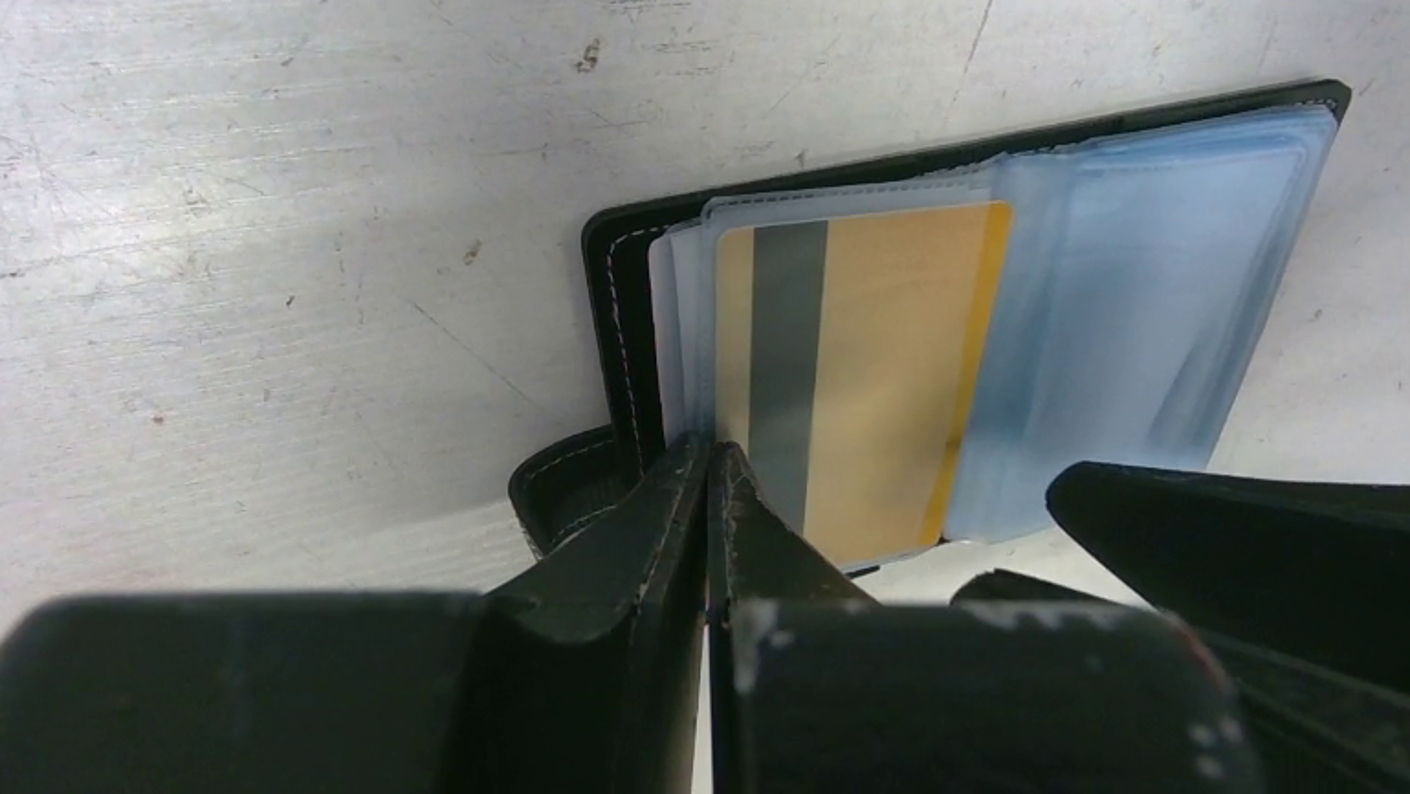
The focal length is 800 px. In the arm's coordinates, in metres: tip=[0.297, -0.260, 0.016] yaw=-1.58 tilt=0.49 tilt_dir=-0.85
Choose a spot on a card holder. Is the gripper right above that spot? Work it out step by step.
Card holder: pixel (576, 474)
Where the gripper would land: (696, 432)
Offset right in the picture ~ -0.024 m
Offset up in the picture ~ 0.000 m
Picture right, in the arm's axes = (cos(yaw), sin(yaw)) = (cos(-1.58), sin(-1.58)) = (-0.009, -1.000)
Picture up, in the arm's axes = (-sin(yaw), cos(yaw)) = (1.000, -0.009)
Move = offset right * picture right + offset up * picture up = -0.024 * (-0.009, -1.000) + 0.000 * (1.000, -0.009) = (0.000, 0.024) m
Target = tip + move = (0.297, -0.260) + (0.000, 0.024) = (0.297, -0.236) m
Distance to move = sqrt(0.000**2 + 0.024**2) = 0.024 m
Lined up (within 0.02 m)? 0.024 >= 0.02, so no
